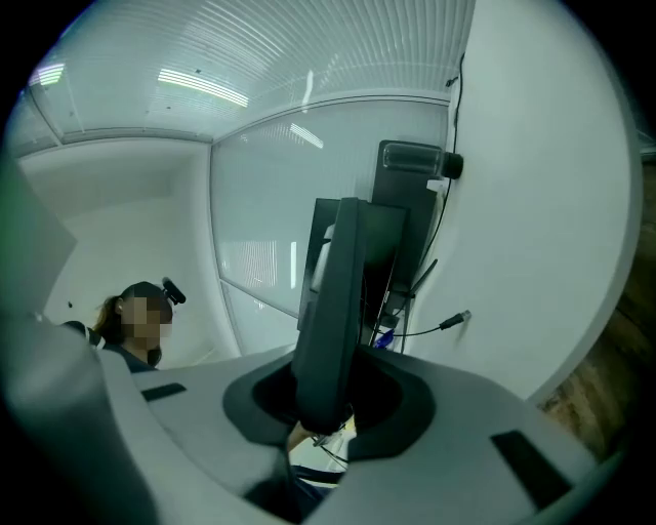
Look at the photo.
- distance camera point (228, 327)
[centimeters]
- It's roughly 171.5 cm from the lens.
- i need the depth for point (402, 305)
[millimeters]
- The camera is 637 mm from point (402, 305).
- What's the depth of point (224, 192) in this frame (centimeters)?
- 101.1 cm from the camera.
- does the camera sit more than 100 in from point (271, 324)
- no
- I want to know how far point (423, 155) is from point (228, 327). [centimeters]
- Looks like 237.0 cm.
